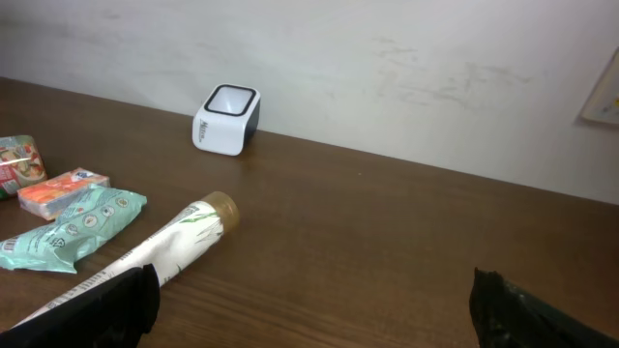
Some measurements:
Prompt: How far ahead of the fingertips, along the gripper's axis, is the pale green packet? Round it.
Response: 5 in forward.

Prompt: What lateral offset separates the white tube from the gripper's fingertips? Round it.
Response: From here, 5 in left.

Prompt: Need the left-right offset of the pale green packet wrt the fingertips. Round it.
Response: Close to 8 in left.

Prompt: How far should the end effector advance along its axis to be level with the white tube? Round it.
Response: I'd say 6 in.

